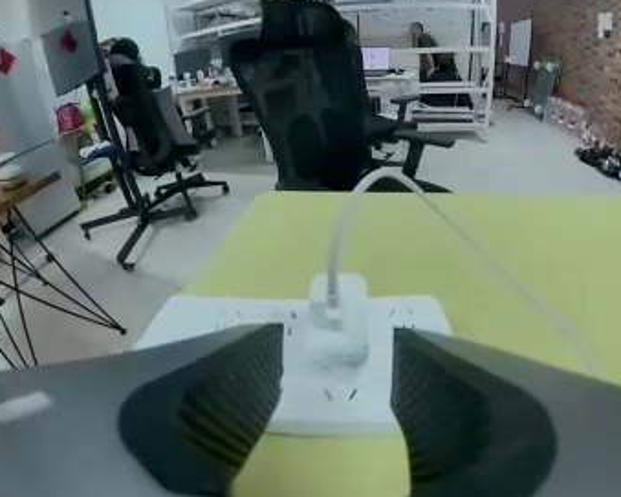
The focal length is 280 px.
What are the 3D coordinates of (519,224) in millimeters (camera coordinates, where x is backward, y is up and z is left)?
(-286, 20, -257)

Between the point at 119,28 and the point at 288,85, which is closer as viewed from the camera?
the point at 288,85

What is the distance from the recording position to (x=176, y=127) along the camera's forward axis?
1.515 m

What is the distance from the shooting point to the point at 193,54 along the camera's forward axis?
263.7cm

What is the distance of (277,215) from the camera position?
37.1 centimetres

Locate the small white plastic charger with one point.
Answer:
[334,318]

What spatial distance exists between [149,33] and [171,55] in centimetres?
43.9

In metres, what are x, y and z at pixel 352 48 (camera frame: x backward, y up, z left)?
(-0.944, 0.825, -0.163)

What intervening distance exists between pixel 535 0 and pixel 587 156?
3.214 m

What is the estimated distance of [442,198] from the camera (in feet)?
1.163

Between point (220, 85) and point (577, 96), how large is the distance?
4.269m

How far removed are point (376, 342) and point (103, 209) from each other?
2.629 metres

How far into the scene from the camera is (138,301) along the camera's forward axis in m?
1.271

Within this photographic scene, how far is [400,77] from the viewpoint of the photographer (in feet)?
5.917

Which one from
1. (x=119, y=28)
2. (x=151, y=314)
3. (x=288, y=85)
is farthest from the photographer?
(x=119, y=28)

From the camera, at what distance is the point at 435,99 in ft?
10.062

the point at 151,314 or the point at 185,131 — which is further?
the point at 185,131

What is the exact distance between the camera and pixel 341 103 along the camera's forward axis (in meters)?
0.899
